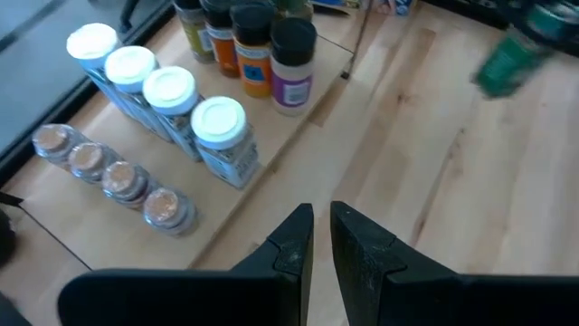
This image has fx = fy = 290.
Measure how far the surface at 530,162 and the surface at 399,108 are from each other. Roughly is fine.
19 centimeters.

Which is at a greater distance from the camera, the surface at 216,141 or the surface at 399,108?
The surface at 399,108.

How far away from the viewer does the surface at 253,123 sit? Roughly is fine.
37 centimeters.

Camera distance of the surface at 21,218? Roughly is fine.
36 centimeters.

